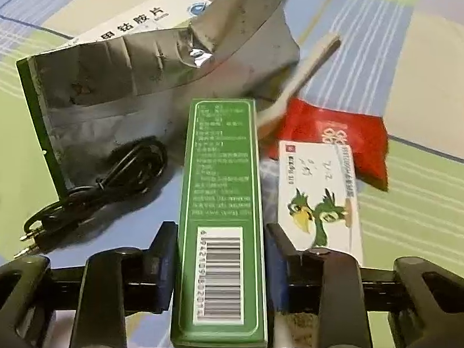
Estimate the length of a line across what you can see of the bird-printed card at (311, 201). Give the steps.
Physical size ≈ 3.8 cm
Edge pixels: (277, 201), (357, 202)
Size in pixels = √((357 − 277)² + (202 − 201)²) = 80 px
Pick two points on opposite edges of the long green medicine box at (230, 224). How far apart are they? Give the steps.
Physical size ≈ 2.4 cm
Edge pixels: (179, 225), (262, 224)
Size in pixels = √((262 − 179)² + (225 − 224)²) = 83 px
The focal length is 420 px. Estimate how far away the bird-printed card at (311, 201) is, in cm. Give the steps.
Distance = focal length × physical size / size in pixels = 420 × 3.8 / 80 = 19.9 cm
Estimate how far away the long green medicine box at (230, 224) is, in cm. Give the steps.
Distance = focal length × physical size / size in pixels = 420 × 2.4 / 83 = 12.1 cm
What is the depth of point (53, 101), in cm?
18.7
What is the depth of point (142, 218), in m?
0.211
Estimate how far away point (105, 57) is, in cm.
18.9
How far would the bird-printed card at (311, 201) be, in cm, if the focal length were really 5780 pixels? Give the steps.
Distance = focal length × physical size / size in pixels = 5780 × 3.8 / 80 = 274.6 cm
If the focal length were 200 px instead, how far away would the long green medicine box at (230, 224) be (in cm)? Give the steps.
Distance = focal length × physical size / size in pixels = 200 × 2.4 / 83 = 5.8 cm
